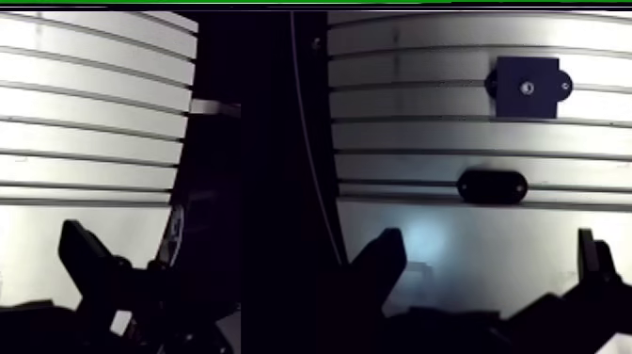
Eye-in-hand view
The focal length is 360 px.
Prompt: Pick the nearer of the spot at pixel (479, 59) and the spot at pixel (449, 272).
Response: The spot at pixel (479, 59)

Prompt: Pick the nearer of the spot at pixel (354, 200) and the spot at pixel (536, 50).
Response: The spot at pixel (536, 50)

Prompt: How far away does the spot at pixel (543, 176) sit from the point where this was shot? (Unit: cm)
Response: Approx. 33 cm

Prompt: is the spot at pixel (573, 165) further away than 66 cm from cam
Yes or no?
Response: No

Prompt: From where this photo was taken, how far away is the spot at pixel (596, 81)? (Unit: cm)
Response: Approx. 29 cm

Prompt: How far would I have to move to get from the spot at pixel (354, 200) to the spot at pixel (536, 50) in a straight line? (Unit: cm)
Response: Approx. 28 cm

